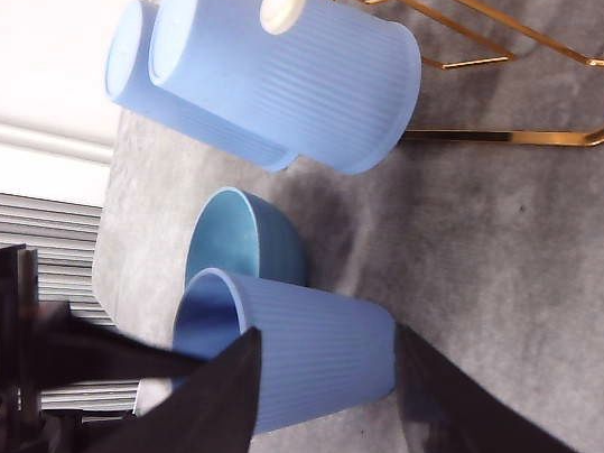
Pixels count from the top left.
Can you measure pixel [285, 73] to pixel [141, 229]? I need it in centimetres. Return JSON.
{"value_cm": 53.5}
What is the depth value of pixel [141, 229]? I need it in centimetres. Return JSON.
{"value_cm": 69.9}
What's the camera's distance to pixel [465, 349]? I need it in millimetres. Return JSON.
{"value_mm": 248}
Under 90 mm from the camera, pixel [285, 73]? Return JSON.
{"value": false}
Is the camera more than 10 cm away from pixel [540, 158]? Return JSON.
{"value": true}
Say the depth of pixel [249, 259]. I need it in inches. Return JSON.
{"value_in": 16.0}
